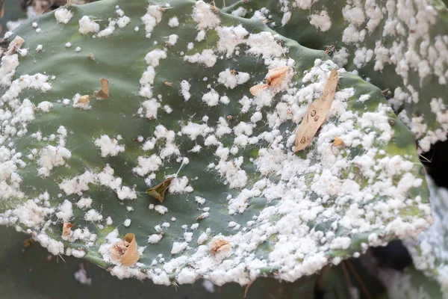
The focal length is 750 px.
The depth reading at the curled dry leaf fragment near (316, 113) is 43.4 cm.
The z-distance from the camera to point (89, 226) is 44.4 cm.
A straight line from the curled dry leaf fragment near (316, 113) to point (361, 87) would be 3.0 cm long.
